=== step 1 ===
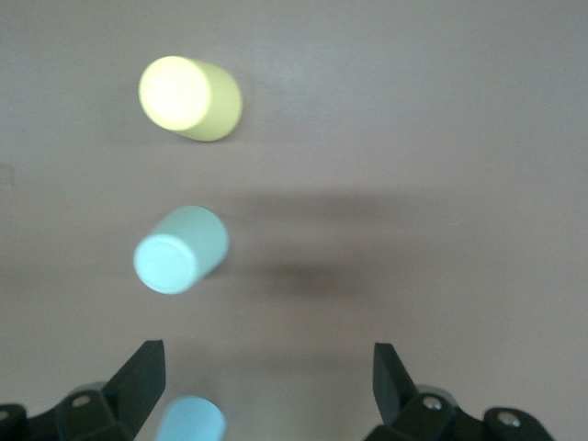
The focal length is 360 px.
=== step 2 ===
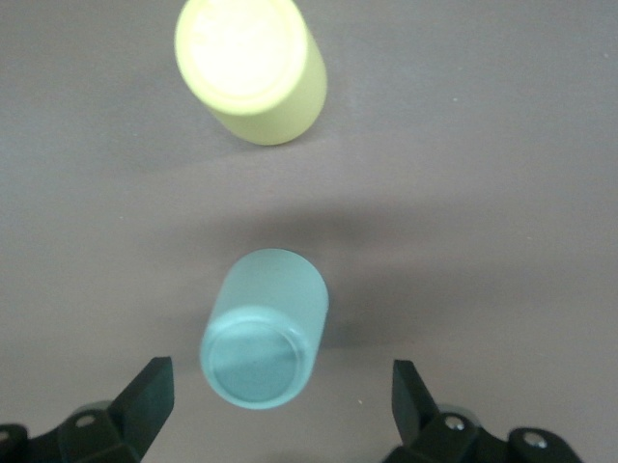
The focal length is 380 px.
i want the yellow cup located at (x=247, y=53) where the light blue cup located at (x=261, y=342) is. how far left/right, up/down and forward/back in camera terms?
2 mm to the right, 128 mm down, 26 mm forward
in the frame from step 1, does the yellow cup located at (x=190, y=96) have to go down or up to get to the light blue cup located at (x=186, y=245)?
down
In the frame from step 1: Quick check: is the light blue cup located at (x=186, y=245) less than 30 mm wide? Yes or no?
no
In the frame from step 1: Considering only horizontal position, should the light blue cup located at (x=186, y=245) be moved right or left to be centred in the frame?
right
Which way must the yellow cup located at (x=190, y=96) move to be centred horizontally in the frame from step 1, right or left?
right
